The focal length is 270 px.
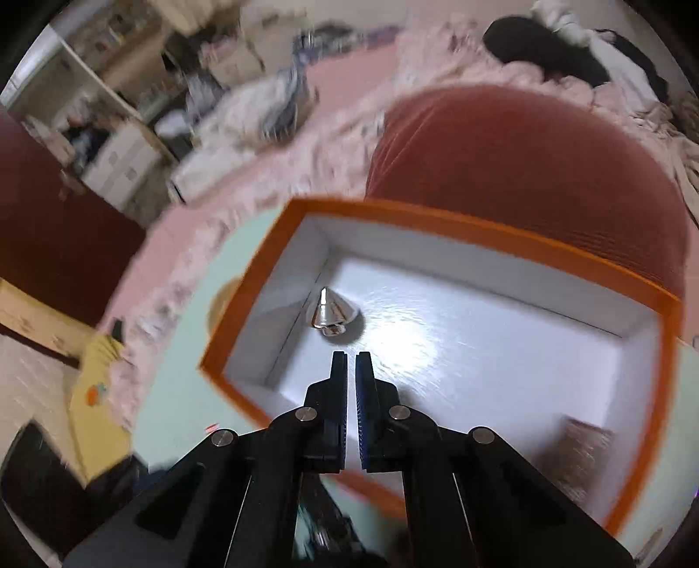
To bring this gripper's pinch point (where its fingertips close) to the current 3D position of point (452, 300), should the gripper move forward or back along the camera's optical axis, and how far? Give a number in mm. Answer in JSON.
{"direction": "forward", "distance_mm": 34}

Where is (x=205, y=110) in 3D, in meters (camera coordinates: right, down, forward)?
(-0.815, -1.049, 1.119)

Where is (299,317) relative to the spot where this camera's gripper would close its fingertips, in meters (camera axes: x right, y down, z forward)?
(-0.038, -0.018, 0.074)

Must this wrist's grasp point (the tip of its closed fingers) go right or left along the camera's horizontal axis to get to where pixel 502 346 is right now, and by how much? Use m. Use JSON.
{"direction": "right", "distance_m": 0.092}

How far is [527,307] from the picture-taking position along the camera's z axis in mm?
143

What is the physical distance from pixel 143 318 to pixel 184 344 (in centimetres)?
18.2

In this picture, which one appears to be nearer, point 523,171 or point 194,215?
point 523,171

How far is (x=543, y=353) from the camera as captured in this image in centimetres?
12.8

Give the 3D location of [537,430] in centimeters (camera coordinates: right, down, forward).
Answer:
(11.0, 8.0, 11.2)

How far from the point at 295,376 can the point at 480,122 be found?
0.232m

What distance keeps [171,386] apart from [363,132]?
0.500 metres

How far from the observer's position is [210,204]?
688mm

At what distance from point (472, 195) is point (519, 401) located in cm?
13.2

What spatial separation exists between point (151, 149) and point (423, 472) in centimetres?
217.7

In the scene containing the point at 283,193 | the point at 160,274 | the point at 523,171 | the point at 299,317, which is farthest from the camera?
the point at 160,274

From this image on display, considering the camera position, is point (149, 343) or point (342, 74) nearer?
point (149, 343)

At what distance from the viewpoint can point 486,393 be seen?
0.133 m

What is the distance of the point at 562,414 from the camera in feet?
0.358

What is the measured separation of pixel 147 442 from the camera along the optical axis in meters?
0.214

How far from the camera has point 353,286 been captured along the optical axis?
0.195 m

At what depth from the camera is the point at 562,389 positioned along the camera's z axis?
115 mm

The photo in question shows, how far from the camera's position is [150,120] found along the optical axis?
1.190 meters

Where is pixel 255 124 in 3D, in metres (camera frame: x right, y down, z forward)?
(-0.266, -0.484, 0.629)

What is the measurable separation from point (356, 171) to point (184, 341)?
0.363 meters

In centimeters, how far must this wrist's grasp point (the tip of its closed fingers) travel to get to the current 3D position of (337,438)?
5.9

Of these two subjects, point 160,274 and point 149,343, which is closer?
point 149,343

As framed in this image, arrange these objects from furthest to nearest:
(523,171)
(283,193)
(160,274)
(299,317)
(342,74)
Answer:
(342,74) → (160,274) → (283,193) → (299,317) → (523,171)
